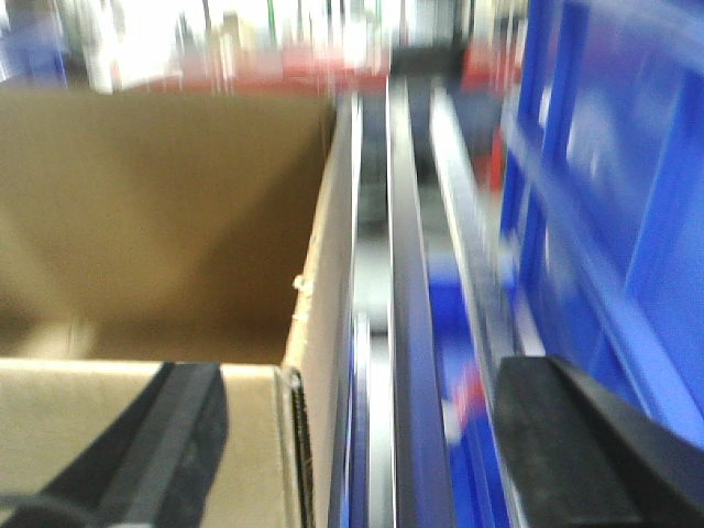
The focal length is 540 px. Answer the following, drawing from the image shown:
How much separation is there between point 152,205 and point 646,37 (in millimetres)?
363

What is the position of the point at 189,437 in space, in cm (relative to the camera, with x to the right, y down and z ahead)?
(-2.6, 3.1, 9.0)

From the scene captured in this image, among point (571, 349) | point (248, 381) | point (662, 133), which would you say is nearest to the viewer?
point (248, 381)

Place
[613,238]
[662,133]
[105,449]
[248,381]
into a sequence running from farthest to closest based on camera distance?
1. [613,238]
2. [662,133]
3. [248,381]
4. [105,449]

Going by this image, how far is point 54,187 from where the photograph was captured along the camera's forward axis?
0.435 metres

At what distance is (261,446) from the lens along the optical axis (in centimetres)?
16.4

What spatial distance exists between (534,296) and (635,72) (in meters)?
0.302

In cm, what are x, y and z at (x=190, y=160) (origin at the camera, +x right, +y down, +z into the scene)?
(-12.5, -6.7, 42.4)

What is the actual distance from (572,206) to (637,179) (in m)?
0.094

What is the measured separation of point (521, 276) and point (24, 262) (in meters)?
0.486

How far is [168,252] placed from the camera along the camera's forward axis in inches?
18.49

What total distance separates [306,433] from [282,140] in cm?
27.3

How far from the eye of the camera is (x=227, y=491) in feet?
0.562

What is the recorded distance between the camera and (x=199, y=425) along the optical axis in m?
0.095

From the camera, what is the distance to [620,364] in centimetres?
33.9

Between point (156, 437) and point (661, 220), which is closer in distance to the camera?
point (156, 437)

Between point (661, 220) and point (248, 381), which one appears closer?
point (248, 381)

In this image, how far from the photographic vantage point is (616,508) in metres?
0.076

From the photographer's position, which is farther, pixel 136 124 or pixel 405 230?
pixel 405 230

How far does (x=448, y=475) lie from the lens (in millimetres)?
378

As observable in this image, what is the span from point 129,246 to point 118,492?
1.387 ft

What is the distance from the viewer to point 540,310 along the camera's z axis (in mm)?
568

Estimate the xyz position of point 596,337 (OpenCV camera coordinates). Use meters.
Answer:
(0.177, 0.066, 0.400)
